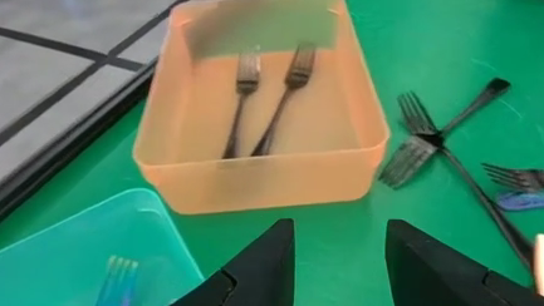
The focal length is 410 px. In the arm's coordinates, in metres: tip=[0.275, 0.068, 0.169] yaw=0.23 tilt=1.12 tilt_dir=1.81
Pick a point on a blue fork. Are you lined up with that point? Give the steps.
Blue fork: at (117, 282)
Spot straight below the gripper: below the picture
Error right in the picture ~ -0.142 m
Error up in the picture ~ 0.074 m
Picture right, in the arm's axes = (cos(yaw), sin(yaw)) = (cos(0.23), sin(0.23)) = (0.974, 0.228)
Picture up, in the arm's axes = (-sin(yaw), cos(yaw)) = (-0.228, 0.974)
Move = error right * picture right + error up * picture up = -0.142 * (0.974, 0.228) + 0.074 * (-0.228, 0.974) = (-0.155, 0.040) m
Goal = tip + move = (0.275, 0.068) + (-0.155, 0.040) = (0.120, 0.108) m
Distance to move = sqrt((-0.155)**2 + 0.040**2) = 0.160 m
Lined up (within 0.02 m)? 0.160 >= 0.02, so no
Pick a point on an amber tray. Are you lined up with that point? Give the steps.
Amber tray: at (263, 102)
Spot straight below the gripper: below the picture
Error right in the picture ~ -0.055 m
Error up in the picture ~ 0.284 m
Picture right, in the arm's axes = (cos(yaw), sin(yaw)) = (cos(0.23), sin(0.23)) = (0.974, 0.228)
Picture up, in the arm's axes = (-sin(yaw), cos(yaw)) = (-0.228, 0.974)
Move = error right * picture right + error up * picture up = -0.055 * (0.974, 0.228) + 0.284 * (-0.228, 0.974) = (-0.118, 0.264) m
Goal = tip + move = (0.275, 0.068) + (-0.118, 0.264) = (0.157, 0.332) m
Distance to move = sqrt((-0.118)**2 + 0.264**2) = 0.289 m
Lined up (within 0.02 m)? 0.289 >= 0.02, so no
